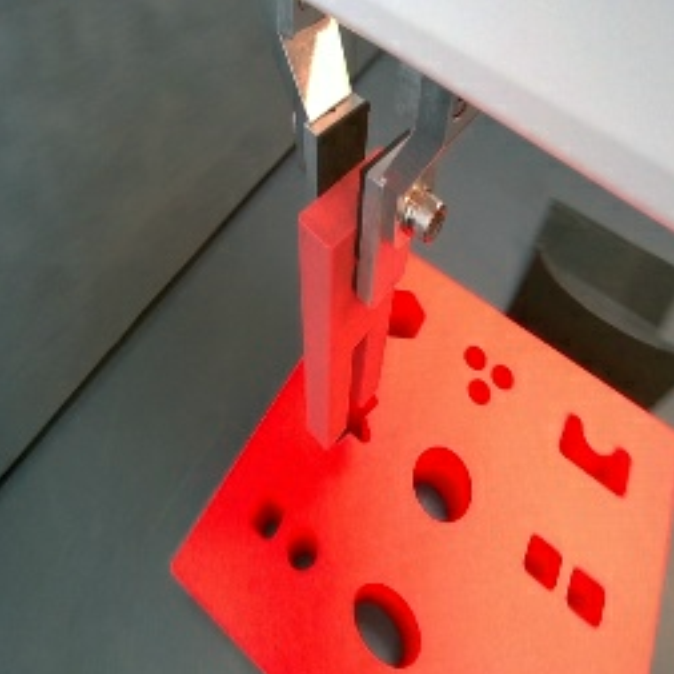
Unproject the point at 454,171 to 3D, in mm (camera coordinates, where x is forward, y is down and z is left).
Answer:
(444, -131, -124)

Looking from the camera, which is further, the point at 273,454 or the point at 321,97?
the point at 273,454

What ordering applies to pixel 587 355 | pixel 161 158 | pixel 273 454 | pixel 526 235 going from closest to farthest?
pixel 273 454 < pixel 587 355 < pixel 161 158 < pixel 526 235

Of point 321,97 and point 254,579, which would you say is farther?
point 254,579

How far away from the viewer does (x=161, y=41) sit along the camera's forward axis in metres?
0.334

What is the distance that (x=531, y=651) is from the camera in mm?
215

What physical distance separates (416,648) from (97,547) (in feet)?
0.682

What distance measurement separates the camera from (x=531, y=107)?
0.064m

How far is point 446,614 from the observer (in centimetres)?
22.0

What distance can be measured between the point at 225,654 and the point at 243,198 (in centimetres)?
29.7

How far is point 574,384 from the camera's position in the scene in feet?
0.935

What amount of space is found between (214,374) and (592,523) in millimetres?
268

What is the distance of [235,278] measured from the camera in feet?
1.211

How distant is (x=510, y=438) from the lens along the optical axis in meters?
0.265

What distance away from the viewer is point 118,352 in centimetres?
33.1

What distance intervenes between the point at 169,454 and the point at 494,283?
29.6cm

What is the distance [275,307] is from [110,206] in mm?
141

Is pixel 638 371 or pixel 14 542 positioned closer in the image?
pixel 14 542

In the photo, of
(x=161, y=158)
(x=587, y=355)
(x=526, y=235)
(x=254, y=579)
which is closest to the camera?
(x=254, y=579)

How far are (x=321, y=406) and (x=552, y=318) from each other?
9.00 inches

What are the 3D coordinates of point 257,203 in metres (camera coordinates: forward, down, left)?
(0.410, -0.098, 0.079)

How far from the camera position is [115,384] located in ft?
1.047

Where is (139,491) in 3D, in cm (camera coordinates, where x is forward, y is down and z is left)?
(28.6, 8.1, 13.8)
